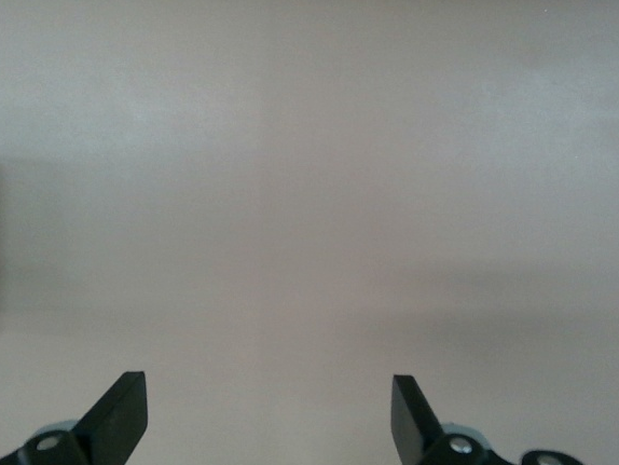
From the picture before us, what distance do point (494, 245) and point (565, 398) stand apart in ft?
0.818

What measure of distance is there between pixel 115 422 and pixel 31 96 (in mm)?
582

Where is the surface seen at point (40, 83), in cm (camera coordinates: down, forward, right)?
(-19.9, 54.7, -36.1)

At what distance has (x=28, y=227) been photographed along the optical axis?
0.571 meters

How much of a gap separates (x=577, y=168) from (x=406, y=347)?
334 mm

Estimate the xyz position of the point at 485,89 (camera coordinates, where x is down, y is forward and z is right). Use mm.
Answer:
(-188, 547, 231)

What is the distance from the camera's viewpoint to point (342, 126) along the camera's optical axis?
55.4 cm

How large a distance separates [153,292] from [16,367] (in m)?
0.237

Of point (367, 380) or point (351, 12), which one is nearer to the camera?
point (351, 12)

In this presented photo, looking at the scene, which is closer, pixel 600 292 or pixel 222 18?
pixel 222 18

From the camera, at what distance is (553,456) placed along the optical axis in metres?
0.101

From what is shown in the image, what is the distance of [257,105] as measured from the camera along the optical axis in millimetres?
550

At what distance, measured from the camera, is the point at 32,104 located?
1.805 feet

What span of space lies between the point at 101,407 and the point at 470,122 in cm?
54.7

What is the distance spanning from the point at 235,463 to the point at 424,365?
12.36 inches

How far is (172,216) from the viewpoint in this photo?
1.866ft

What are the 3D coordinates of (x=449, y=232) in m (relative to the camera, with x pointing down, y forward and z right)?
(0.000, 0.570, 0.190)

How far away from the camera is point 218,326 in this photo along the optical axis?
23.13 inches

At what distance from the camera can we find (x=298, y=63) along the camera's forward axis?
544 millimetres

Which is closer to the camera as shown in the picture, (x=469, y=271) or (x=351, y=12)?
(x=351, y=12)

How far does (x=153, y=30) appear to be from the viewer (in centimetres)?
53.9
